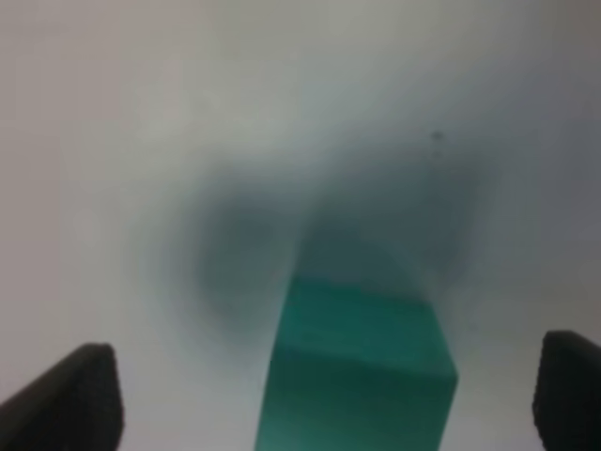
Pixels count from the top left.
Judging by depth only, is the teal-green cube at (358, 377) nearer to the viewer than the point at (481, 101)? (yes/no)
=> Yes.
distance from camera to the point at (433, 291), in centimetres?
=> 14.8 cm.
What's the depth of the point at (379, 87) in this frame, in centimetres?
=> 13.8 cm.
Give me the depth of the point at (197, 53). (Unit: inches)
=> 5.5 in.
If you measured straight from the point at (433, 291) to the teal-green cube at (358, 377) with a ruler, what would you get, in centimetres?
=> 4.2 cm.
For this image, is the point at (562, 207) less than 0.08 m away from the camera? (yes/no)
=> No.
